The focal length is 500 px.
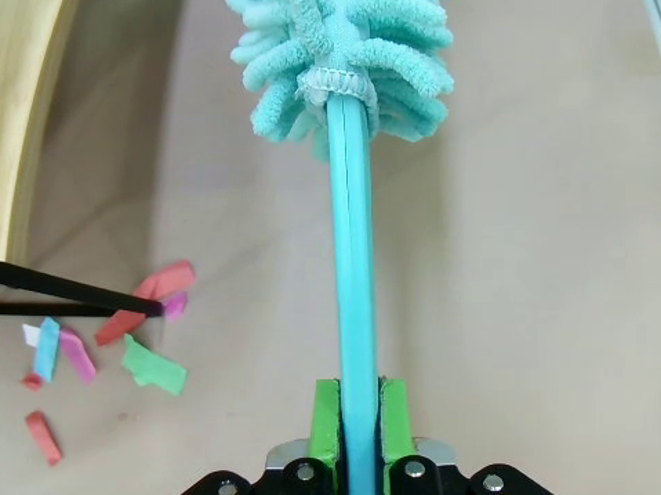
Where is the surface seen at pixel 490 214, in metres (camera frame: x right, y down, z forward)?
(0.108, -0.023, 0.326)

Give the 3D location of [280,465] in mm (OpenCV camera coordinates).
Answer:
(-12, 50, 108)

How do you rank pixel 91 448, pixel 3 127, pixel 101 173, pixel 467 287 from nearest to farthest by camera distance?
pixel 3 127
pixel 467 287
pixel 91 448
pixel 101 173

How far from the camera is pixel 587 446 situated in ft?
0.920

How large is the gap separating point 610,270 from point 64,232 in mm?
429

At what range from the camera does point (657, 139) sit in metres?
0.312

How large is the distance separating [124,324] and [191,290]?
0.061 meters

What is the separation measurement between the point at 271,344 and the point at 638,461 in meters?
0.267

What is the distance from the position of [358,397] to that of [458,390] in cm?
20.3

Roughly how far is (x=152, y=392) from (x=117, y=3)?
0.381 metres

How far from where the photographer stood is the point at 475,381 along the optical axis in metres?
0.305

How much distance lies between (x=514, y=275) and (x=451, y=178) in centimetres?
7.8

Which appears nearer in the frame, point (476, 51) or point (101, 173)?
point (476, 51)

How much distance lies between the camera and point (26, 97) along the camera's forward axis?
8.80 inches

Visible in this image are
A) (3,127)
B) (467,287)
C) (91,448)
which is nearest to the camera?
(3,127)

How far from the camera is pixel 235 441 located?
326 mm

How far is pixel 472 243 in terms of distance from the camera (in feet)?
1.063

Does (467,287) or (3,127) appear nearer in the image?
(3,127)

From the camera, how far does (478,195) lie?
330mm

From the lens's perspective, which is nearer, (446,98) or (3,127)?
(3,127)

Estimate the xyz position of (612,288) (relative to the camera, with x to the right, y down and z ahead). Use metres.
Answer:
(0.188, 0.026, 0.299)

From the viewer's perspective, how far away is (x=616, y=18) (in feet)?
1.109

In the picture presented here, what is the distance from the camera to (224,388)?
1.100 ft
